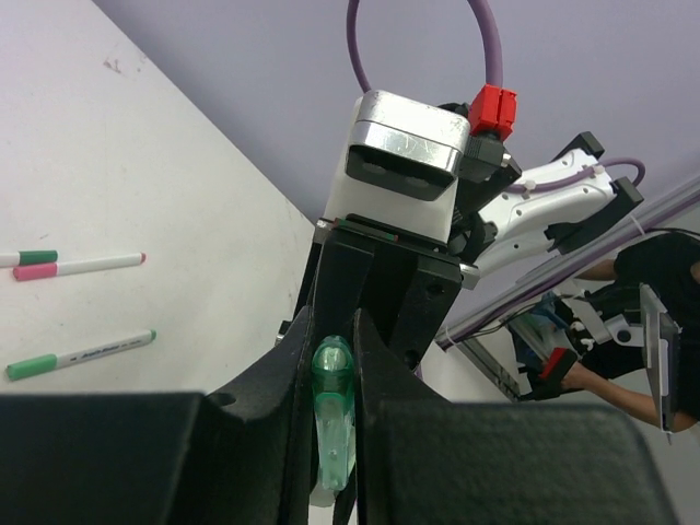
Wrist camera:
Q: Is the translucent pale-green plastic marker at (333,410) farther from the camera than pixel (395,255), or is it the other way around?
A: Pixel (395,255).
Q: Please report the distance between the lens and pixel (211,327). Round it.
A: Roughly 49 cm.
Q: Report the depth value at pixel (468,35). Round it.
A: Roughly 64 cm.
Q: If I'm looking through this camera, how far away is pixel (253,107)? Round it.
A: Roughly 75 cm.
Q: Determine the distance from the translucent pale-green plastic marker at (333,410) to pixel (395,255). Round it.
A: Roughly 9 cm.
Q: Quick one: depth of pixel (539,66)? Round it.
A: Roughly 63 cm.
